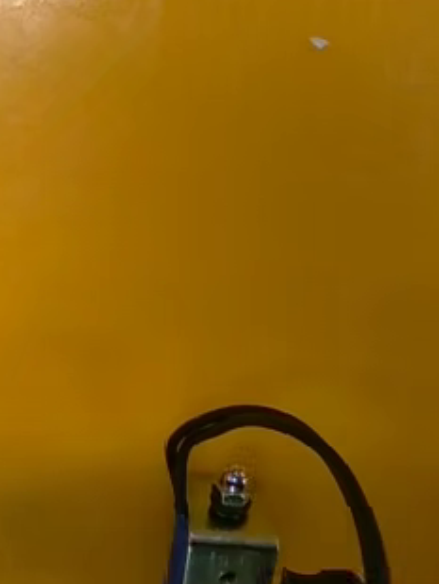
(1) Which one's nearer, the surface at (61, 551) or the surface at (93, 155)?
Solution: the surface at (93, 155)
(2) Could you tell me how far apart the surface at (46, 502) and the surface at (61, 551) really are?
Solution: 1.0 cm
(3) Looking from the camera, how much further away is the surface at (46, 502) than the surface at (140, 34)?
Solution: 2.3 cm
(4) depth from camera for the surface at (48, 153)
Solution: 10.1 cm
